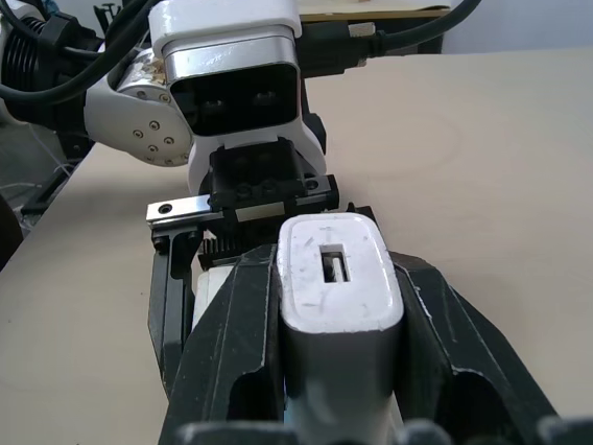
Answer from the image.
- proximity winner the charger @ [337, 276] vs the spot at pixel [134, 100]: charger @ [337, 276]
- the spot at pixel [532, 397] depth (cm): 5.7
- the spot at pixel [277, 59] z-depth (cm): 12.0
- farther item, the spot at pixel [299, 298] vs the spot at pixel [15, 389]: spot at pixel [15, 389]
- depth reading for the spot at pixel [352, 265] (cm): 7.8
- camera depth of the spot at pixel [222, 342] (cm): 6.1
